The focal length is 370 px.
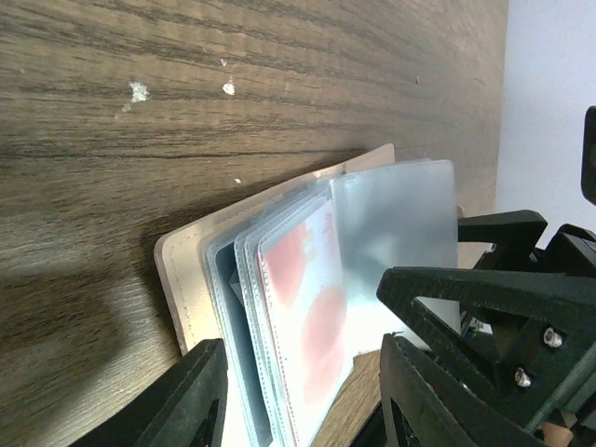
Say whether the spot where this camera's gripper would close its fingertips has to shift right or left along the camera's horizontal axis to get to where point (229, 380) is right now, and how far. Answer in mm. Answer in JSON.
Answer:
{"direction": "left", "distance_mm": 24}

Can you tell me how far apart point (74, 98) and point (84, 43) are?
0.013 metres

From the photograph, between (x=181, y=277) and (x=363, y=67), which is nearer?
(x=181, y=277)

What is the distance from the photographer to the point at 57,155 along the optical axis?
8.0 cm

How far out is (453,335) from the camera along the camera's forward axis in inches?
5.84

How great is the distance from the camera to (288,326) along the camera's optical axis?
0.408 ft

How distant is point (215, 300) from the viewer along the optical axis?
11.2cm

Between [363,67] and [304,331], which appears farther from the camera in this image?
[363,67]

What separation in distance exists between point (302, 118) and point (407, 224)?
0.237 ft

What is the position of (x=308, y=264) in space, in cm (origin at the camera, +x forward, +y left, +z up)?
(13.6, -0.3, -1.4)

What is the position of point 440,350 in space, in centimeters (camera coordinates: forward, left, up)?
(14.9, -5.7, -5.1)

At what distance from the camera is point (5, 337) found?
75mm

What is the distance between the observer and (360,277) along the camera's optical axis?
0.590ft

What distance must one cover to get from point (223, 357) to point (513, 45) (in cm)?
74.3

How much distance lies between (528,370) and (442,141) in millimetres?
244

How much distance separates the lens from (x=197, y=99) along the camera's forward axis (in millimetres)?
110

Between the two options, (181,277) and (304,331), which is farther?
(304,331)

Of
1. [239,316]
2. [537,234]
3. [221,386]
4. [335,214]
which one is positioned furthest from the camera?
[537,234]

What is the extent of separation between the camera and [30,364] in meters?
0.079

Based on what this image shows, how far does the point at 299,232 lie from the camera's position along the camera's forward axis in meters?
0.128

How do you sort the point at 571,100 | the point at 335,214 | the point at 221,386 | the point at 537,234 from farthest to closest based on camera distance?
the point at 571,100
the point at 537,234
the point at 335,214
the point at 221,386

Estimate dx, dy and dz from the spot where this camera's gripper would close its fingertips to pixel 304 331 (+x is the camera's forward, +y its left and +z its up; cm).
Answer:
(4.0, -0.1, -0.4)

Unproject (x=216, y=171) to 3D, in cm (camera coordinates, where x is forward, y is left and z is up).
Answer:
(11.8, 2.8, 1.8)

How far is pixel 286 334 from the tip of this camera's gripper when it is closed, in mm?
29

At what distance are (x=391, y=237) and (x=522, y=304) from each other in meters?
0.065

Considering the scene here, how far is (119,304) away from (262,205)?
58 mm

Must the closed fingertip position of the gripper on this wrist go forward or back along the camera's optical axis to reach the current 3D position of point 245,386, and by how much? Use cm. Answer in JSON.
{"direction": "forward", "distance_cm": 2.6}
